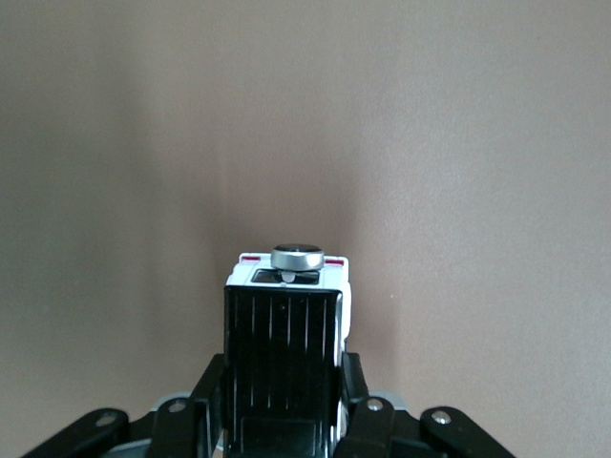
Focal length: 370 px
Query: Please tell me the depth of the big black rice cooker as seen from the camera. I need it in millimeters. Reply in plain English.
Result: The camera can't see the big black rice cooker from here.
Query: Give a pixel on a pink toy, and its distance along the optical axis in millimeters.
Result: This image doesn't seem to have a pink toy in it.
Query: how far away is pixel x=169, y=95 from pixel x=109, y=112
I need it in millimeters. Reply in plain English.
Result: Taking depth into account, pixel x=109, y=112 and pixel x=169, y=95 are 33 mm apart.
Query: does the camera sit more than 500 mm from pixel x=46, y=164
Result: no
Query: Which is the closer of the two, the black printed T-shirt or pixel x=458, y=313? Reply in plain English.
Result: The camera can't see the black printed T-shirt from here.
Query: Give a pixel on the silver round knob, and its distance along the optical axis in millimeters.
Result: x=298, y=257, 133 mm
